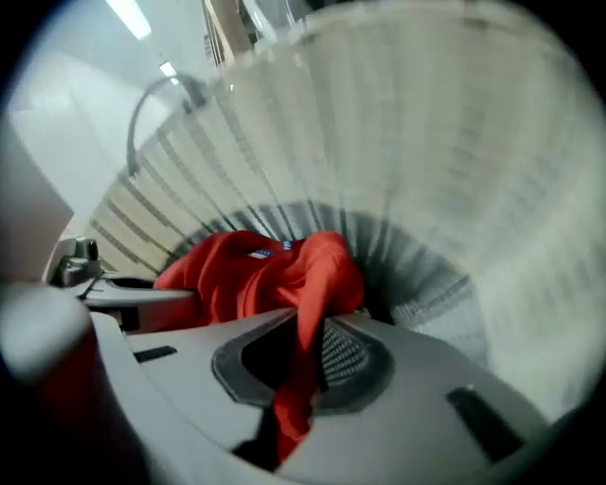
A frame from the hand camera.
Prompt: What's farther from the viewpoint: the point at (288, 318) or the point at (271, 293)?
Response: point at (271, 293)

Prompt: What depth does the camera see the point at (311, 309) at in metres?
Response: 0.093

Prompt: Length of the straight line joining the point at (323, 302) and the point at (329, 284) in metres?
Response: 0.013

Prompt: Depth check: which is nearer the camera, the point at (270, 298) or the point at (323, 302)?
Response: point at (323, 302)

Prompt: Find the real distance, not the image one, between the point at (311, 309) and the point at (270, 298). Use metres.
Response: 0.044

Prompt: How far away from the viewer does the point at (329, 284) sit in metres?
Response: 0.097

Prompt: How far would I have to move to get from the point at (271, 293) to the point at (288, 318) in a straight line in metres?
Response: 0.039

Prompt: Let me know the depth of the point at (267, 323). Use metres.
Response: 0.077

